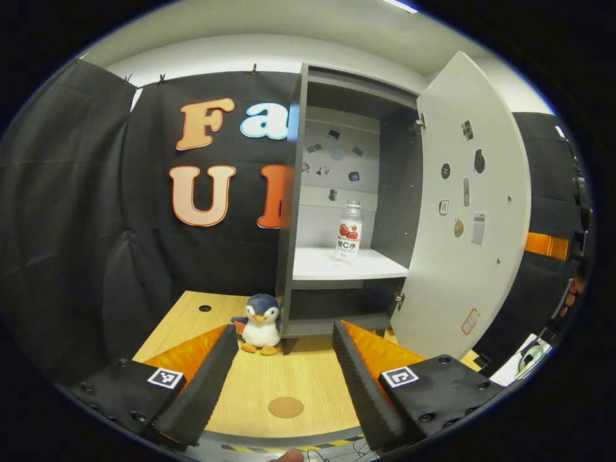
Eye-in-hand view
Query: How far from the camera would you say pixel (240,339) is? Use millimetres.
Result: about 617 mm
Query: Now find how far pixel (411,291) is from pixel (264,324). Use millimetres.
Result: about 455 mm
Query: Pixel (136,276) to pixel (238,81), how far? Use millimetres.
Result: about 1284 mm
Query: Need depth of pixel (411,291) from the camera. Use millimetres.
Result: about 526 mm
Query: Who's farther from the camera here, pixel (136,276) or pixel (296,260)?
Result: pixel (136,276)
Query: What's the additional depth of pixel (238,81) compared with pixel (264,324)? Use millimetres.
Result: about 211 mm
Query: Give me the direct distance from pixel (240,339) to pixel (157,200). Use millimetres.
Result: about 812 mm
